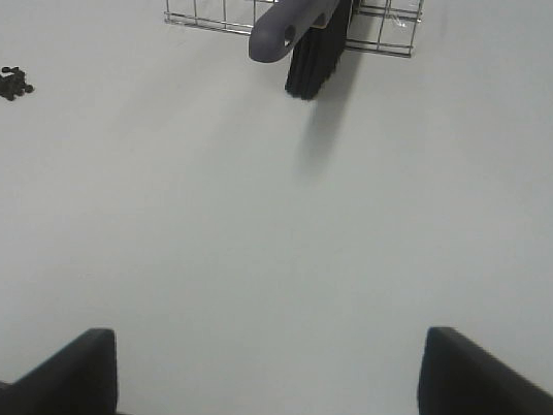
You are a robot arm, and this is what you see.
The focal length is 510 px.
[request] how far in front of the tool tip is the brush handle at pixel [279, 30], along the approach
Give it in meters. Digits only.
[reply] 0.294
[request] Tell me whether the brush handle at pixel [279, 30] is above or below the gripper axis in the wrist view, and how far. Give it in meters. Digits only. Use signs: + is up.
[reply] 0.073
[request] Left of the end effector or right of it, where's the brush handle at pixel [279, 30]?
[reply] right
